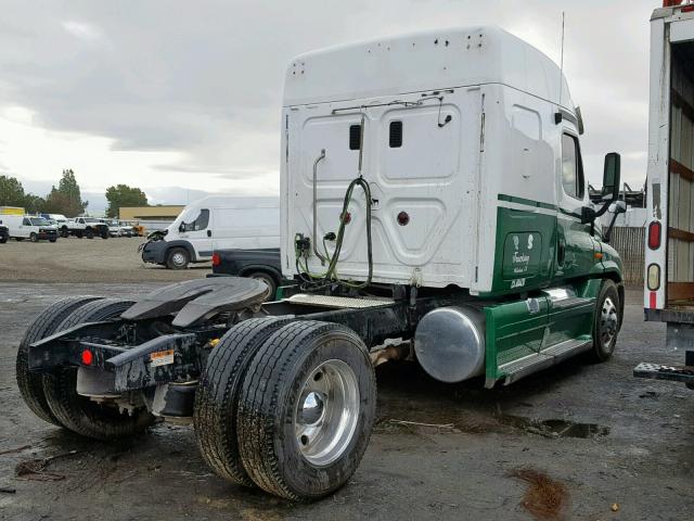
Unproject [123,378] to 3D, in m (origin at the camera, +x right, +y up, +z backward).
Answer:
(-1.27, -0.67, -4.00)

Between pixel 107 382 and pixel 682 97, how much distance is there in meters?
4.82

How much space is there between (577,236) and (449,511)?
4.47 meters

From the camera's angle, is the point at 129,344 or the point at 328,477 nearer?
the point at 328,477

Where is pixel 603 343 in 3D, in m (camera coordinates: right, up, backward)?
(2.95, -0.96, -8.10)

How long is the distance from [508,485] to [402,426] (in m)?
1.41

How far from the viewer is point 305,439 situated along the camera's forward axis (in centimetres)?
424

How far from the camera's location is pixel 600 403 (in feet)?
21.1

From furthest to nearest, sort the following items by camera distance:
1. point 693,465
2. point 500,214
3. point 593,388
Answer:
point 593,388
point 500,214
point 693,465

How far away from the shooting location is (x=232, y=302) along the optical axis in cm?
478

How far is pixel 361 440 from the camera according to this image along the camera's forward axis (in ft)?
14.3

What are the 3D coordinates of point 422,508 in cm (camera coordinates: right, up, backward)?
(42, -139, -395)

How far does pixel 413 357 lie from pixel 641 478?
2.37 m

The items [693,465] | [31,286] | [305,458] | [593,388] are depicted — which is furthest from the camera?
[31,286]

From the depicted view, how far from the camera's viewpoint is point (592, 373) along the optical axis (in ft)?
25.2

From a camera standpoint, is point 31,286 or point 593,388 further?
point 31,286

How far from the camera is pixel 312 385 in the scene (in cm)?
427

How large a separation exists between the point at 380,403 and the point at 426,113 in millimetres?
2605

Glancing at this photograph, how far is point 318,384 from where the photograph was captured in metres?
4.34

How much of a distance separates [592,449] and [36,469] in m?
3.79

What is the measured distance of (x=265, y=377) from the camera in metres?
3.84

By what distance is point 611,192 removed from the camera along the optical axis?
7242 mm

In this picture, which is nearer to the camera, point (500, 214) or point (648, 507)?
point (648, 507)
